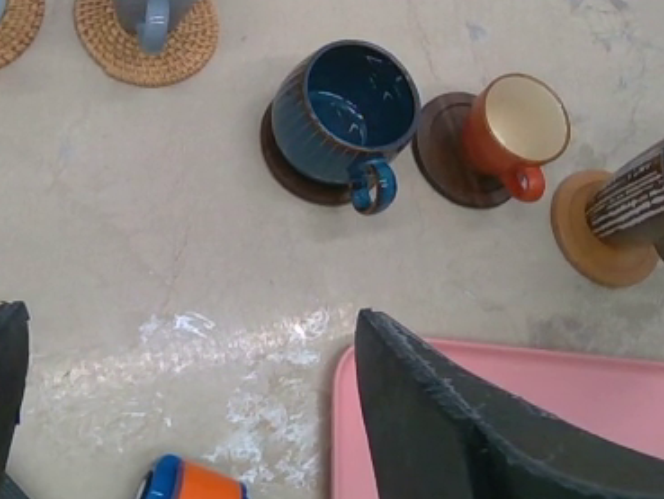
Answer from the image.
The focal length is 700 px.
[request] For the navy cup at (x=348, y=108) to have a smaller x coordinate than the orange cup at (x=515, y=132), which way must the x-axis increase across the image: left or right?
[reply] right
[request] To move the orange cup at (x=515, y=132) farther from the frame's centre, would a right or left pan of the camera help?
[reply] left
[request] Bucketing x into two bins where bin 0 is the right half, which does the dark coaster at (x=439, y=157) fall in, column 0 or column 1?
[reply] column 0
